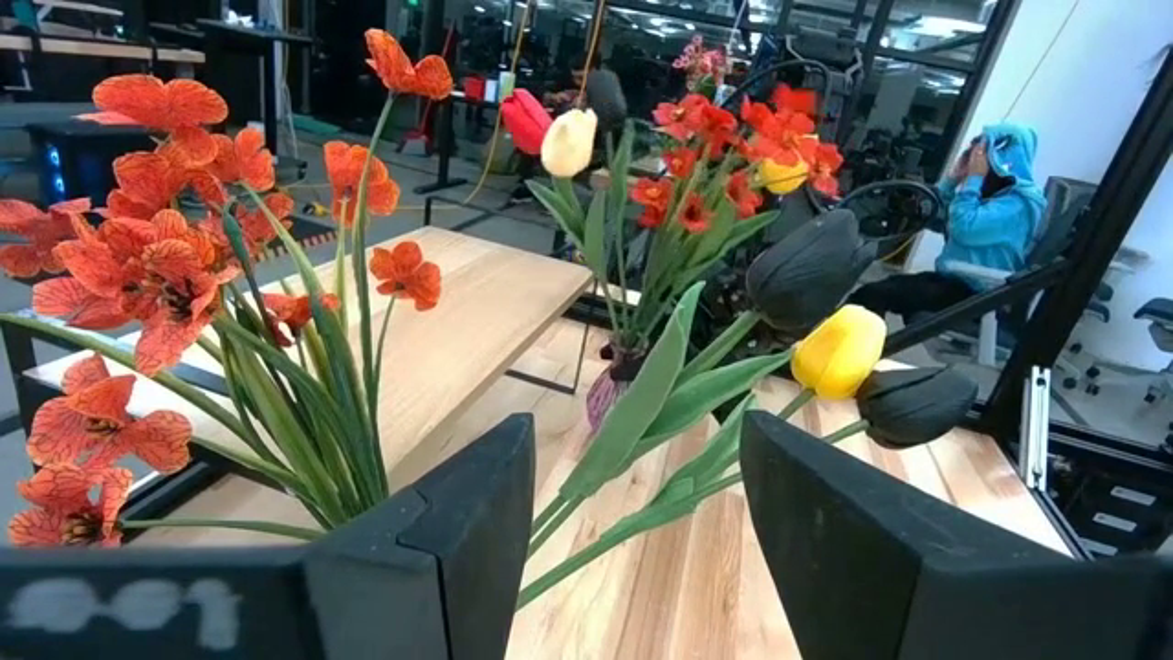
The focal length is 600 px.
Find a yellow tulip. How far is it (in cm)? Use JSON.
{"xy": [836, 354], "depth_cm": 27.0}
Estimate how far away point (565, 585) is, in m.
0.43
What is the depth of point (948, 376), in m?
0.26
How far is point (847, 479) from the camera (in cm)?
7.6
